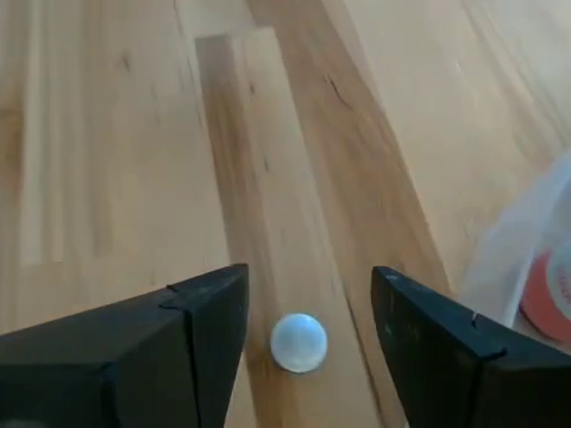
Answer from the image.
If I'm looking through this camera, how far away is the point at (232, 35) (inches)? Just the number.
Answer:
8.1
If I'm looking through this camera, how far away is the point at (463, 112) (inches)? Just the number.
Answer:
7.5
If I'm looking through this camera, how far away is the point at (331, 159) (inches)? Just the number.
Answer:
7.0
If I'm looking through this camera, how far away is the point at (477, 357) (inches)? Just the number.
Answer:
2.4
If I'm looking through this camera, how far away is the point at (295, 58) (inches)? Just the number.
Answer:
7.9
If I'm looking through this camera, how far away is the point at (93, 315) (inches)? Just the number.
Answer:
2.4
